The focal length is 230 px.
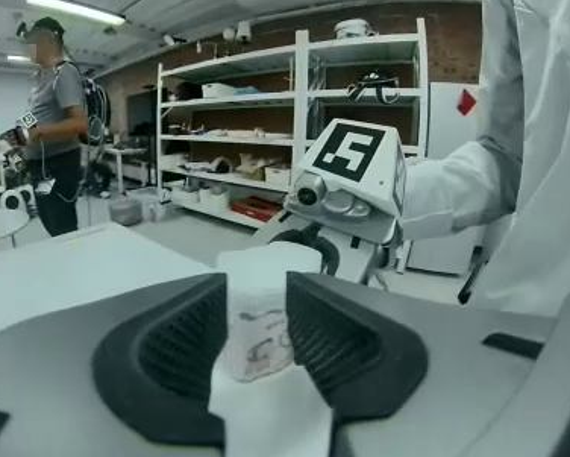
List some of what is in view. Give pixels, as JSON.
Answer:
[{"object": "person", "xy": [52, 128]}]

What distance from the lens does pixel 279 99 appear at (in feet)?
6.647

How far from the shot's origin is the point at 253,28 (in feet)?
7.878

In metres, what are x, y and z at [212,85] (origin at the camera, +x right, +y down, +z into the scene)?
(-0.795, -1.560, 2.132)

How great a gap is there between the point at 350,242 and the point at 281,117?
2848mm

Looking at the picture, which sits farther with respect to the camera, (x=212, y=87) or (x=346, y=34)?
(x=212, y=87)

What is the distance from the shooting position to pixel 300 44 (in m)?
1.696

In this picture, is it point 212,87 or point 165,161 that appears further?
point 165,161

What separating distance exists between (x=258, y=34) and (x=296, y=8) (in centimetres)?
67.0

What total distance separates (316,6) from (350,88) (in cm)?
146.6

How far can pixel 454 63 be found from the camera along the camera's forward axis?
1852 mm

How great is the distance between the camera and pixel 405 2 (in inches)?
66.89

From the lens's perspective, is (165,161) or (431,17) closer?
(431,17)

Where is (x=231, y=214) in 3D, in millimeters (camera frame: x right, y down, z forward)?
(-635, -148, 2703)

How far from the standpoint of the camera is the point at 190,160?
3.277m

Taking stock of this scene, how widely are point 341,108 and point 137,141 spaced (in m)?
4.018

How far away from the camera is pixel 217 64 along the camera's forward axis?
2.138 metres

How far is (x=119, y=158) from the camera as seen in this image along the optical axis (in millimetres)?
3506
